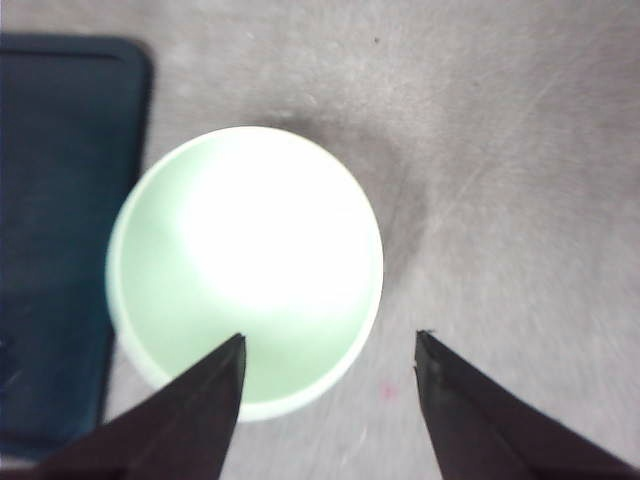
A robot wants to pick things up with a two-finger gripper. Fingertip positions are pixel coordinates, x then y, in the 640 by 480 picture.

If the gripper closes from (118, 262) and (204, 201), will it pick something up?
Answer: No

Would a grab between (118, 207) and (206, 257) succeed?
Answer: Yes

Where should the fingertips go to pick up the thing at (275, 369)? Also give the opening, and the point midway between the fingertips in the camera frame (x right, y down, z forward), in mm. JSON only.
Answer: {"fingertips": [[305, 280], [402, 309]], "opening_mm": 53, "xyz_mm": [13, 30, 237]}

